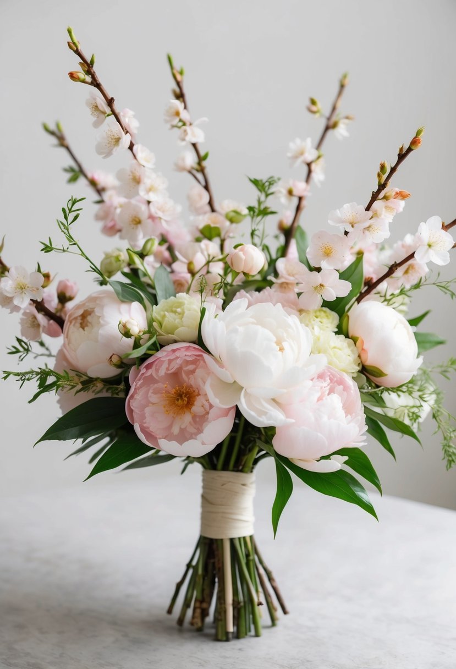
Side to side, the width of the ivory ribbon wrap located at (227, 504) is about 54mm.
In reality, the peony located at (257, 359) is 112mm wide.
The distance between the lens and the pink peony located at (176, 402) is 908mm.
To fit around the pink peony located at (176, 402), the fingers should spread 100mm.
